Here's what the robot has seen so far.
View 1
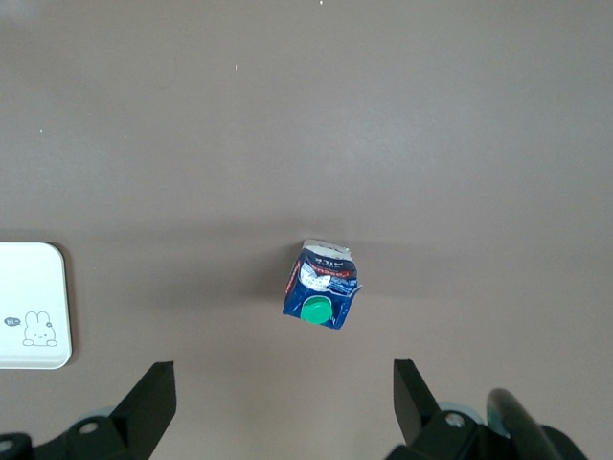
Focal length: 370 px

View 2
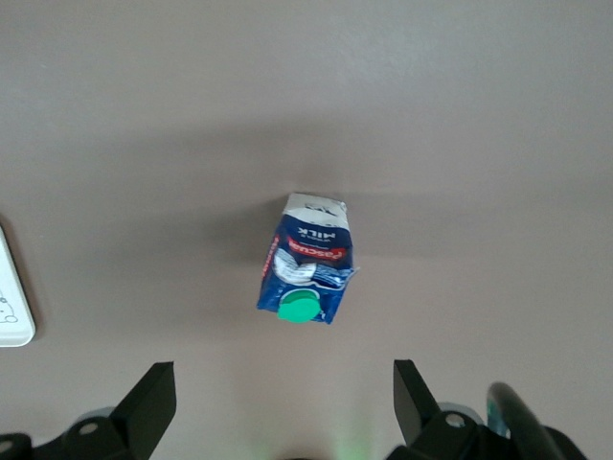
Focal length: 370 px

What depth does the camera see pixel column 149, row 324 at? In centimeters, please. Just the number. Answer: 56.4
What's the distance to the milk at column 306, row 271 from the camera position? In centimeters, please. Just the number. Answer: 29.9
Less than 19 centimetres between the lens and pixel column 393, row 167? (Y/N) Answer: N
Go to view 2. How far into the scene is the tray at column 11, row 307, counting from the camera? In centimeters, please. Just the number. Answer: 54.6
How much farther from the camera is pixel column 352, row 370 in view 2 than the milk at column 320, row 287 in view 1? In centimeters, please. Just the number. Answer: 18.3
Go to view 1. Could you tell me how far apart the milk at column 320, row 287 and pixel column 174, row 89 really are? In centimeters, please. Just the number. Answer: 39.2
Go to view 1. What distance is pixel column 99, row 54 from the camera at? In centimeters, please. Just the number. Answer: 56.3
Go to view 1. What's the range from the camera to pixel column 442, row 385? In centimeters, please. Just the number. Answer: 62.7
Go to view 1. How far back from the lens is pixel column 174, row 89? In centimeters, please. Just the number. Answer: 56.8
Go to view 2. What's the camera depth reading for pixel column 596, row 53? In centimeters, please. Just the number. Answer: 41.1
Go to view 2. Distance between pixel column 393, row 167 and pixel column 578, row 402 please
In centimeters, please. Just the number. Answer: 50.0
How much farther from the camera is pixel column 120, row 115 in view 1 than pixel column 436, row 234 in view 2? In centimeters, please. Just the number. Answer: 8.1
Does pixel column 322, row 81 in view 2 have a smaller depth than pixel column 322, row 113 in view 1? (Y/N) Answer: Y
